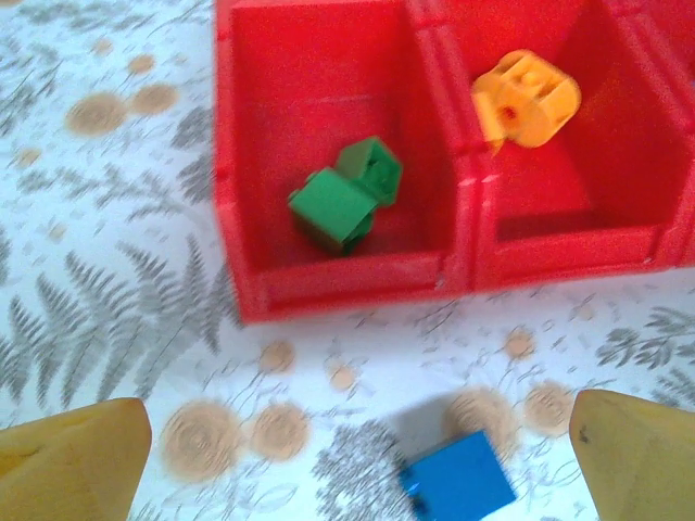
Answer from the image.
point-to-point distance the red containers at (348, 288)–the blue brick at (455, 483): 4.0 inches.
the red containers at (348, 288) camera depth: 8.5 inches.
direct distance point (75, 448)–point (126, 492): 0.8 inches.
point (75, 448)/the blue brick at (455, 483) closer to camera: Point (75, 448).
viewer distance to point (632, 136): 9.6 inches.
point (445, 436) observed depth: 8.8 inches.
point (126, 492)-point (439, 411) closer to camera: Point (126, 492).
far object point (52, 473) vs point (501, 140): Point (501, 140).
